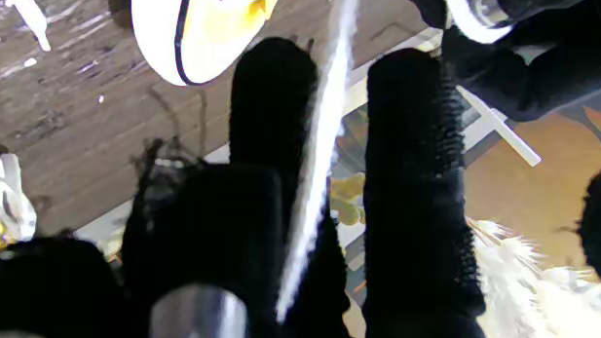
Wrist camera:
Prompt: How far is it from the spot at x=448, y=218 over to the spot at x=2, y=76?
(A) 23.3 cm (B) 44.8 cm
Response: (A) 23.3 cm

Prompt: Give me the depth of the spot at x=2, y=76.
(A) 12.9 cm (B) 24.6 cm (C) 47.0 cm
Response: (B) 24.6 cm

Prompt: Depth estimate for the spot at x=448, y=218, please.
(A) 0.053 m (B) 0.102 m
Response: (B) 0.102 m

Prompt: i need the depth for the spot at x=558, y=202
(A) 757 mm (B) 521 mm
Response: (A) 757 mm

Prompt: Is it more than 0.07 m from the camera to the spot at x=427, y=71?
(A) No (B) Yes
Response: (B) Yes

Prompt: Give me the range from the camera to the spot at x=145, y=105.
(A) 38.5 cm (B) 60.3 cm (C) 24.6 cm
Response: (A) 38.5 cm

